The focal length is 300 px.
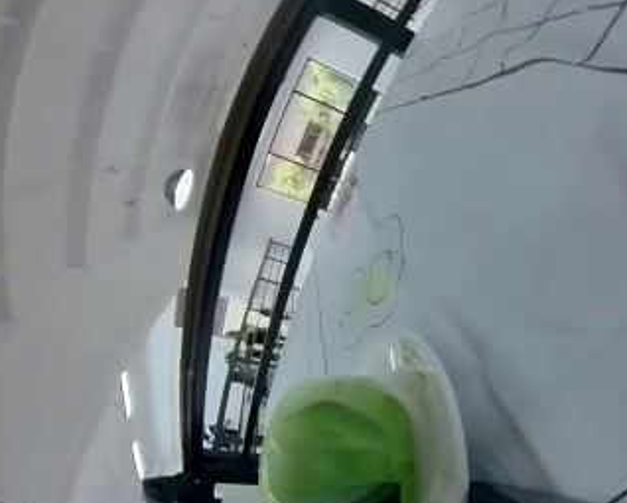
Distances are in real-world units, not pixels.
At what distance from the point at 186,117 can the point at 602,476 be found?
5939 mm

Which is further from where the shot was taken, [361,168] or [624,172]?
[361,168]

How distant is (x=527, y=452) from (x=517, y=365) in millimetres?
31

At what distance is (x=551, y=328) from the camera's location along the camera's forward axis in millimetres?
73

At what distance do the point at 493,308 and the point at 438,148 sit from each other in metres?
0.159

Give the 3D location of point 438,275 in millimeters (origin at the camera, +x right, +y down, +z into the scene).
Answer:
(68, 11, 156)

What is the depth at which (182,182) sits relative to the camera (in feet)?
12.306

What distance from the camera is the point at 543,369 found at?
0.228 feet

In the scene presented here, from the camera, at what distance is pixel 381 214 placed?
0.990 feet

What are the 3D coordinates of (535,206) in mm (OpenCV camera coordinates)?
(86, -24, 101)

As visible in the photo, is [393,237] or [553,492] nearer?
[553,492]

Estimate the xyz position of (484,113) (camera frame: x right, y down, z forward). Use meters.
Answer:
(0.100, -0.096, 0.171)

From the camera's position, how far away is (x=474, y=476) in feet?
0.256

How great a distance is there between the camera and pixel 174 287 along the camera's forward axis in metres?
4.782

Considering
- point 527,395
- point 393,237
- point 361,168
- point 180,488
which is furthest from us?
point 180,488

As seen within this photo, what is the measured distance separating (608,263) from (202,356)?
0.916 metres

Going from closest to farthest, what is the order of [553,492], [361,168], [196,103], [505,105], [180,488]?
[553,492]
[505,105]
[361,168]
[180,488]
[196,103]

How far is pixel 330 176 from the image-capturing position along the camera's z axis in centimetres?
73.0

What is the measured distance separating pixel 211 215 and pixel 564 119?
27.76 inches

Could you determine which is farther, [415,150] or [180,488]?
[180,488]

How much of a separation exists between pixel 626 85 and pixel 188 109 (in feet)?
19.248

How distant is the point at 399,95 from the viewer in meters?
0.438

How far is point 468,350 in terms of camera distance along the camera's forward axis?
110mm
